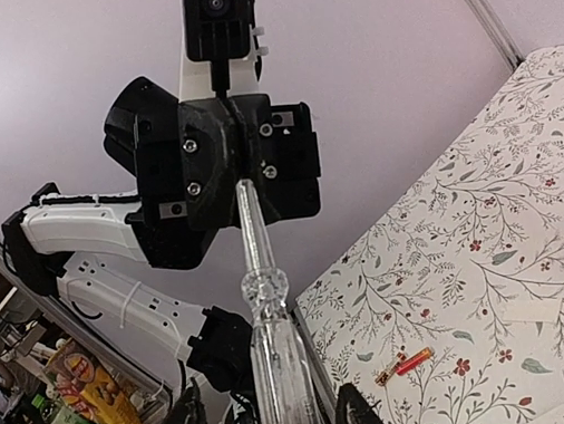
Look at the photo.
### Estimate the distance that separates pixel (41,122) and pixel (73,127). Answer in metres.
0.061m

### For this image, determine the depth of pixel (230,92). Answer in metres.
0.209m

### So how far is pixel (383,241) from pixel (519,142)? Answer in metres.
0.266m

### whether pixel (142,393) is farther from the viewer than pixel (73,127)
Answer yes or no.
Yes

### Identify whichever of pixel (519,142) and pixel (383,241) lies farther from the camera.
Pixel (383,241)

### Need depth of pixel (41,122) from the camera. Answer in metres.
0.545m

